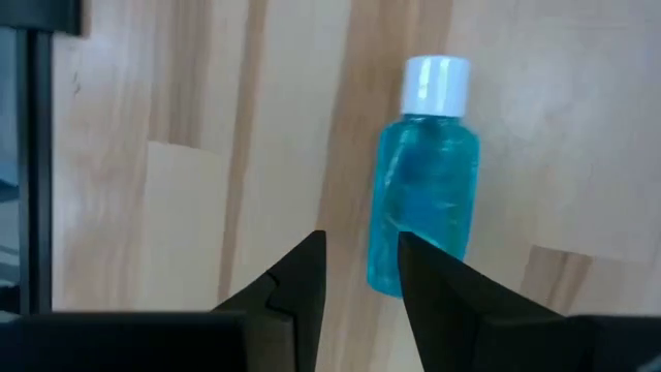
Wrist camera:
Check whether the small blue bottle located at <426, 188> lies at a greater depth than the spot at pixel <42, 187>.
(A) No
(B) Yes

A

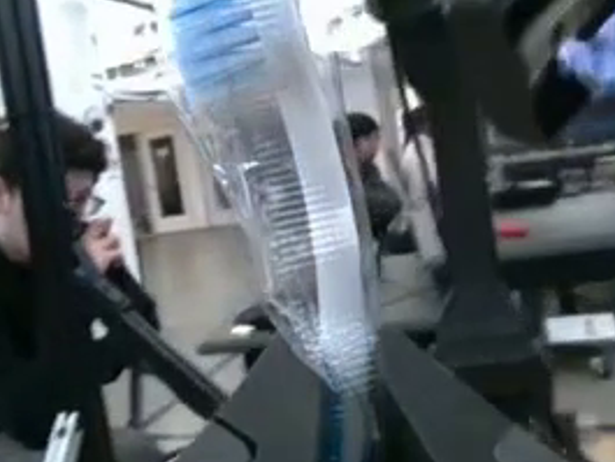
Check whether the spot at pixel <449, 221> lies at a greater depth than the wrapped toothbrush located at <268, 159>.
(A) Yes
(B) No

A

